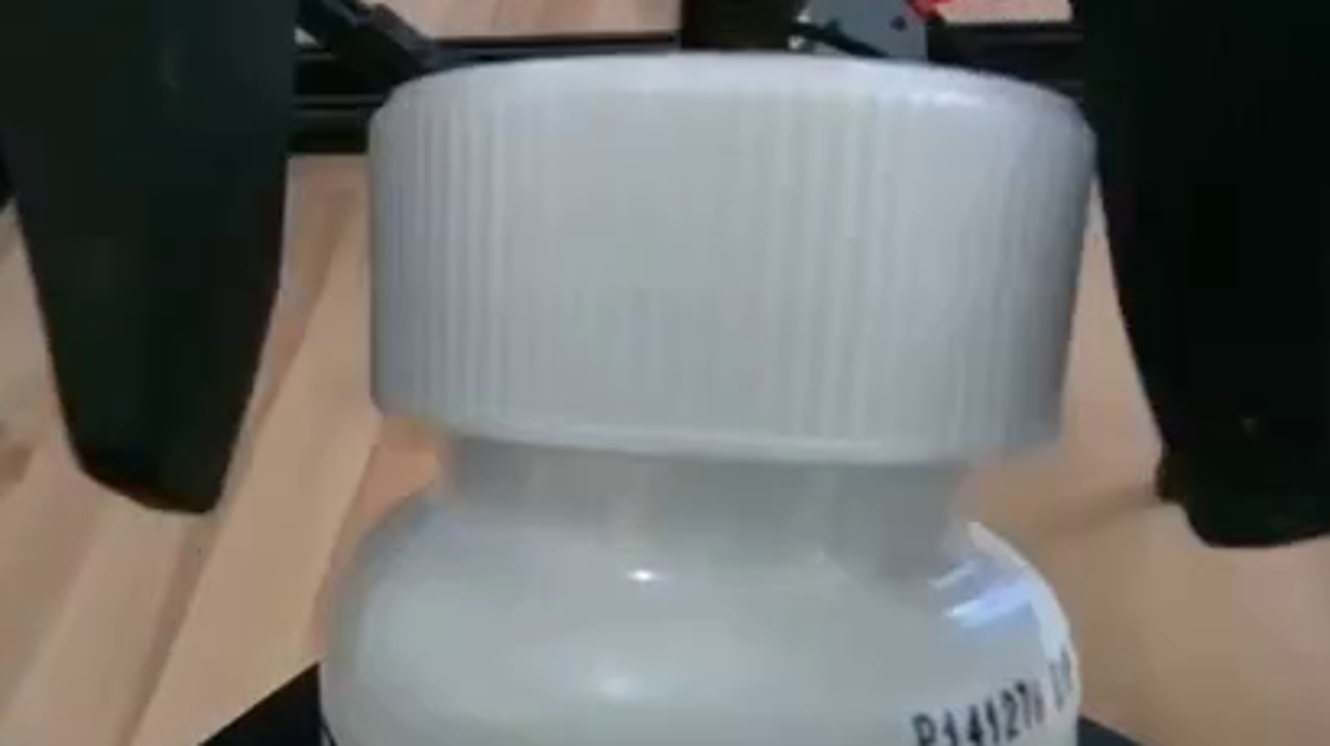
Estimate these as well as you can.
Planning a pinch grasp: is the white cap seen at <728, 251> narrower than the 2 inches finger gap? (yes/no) yes
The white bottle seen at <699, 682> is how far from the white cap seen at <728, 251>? around 0.9 inches
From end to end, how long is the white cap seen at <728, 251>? around 1.7 inches
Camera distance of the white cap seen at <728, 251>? around 2.1 inches
